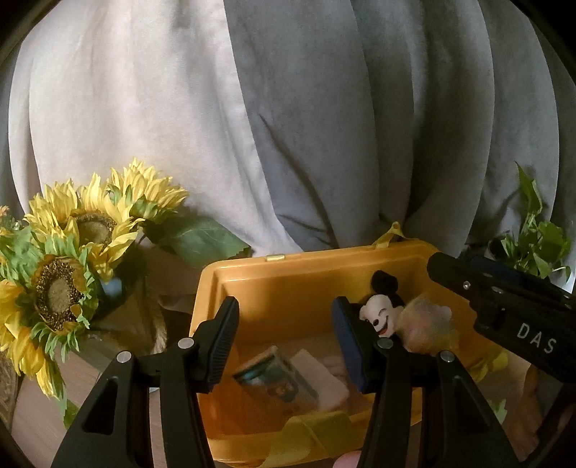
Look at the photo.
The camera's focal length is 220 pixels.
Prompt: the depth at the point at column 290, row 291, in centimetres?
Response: 24.8 centimetres

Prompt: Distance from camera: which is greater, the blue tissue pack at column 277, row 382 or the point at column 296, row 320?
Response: The point at column 296, row 320

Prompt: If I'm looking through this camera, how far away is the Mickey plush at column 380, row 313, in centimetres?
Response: 21.3 centimetres

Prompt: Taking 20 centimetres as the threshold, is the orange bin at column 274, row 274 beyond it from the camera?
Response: Yes

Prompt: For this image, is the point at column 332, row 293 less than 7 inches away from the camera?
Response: No

